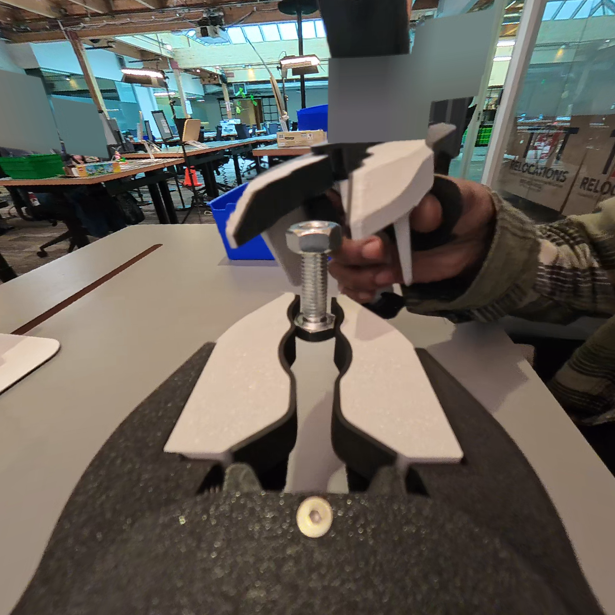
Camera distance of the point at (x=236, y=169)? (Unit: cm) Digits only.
477.5
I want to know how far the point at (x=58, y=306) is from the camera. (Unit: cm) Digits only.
43.0
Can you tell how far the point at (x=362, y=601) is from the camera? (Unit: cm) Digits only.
3.9
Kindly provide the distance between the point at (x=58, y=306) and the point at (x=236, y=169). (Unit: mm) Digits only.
4928
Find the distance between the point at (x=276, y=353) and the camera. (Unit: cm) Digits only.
9.1
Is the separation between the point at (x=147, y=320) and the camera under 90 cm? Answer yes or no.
yes
